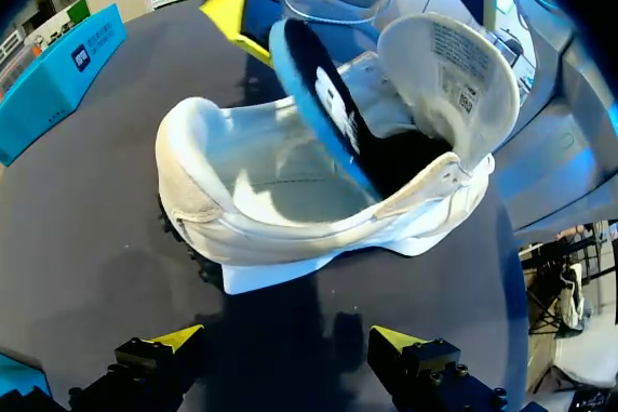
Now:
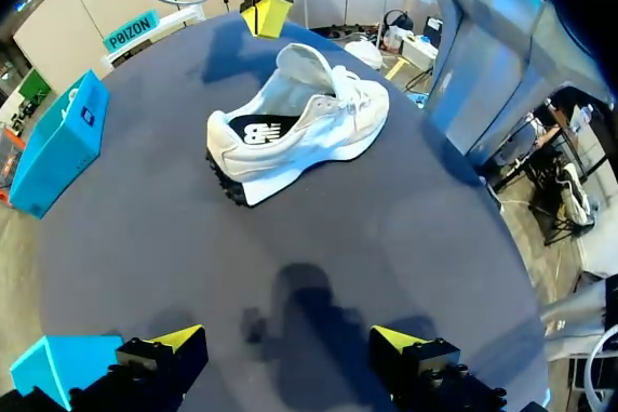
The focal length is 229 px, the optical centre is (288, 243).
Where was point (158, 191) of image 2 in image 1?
[106, 200]
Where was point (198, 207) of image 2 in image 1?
[148, 255]
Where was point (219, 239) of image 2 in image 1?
[168, 328]
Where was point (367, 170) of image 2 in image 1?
[428, 279]
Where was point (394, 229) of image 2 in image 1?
hidden
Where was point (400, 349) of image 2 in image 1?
on the gripper
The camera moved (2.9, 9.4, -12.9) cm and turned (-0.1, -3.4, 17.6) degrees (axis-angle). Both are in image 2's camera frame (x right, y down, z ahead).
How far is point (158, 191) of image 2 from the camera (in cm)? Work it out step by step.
Same point in image 1: (106, 200)
Lens distortion: too large to triangulate
Depth by eye ≈ 31.7 cm
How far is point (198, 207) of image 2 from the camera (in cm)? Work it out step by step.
Same point in image 1: (148, 255)
Lens distortion: too large to triangulate
Depth by eye ≈ 30.2 cm
